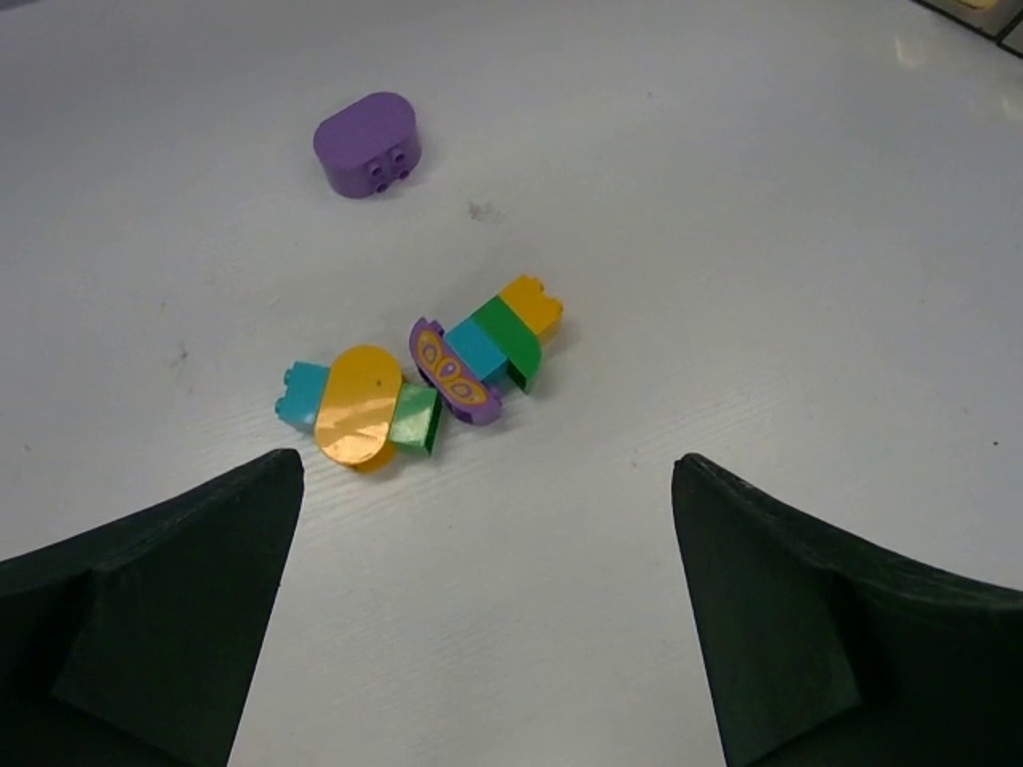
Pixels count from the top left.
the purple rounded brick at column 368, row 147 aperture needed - 5.8 cm
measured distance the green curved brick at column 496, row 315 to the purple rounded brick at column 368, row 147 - 12.5 cm
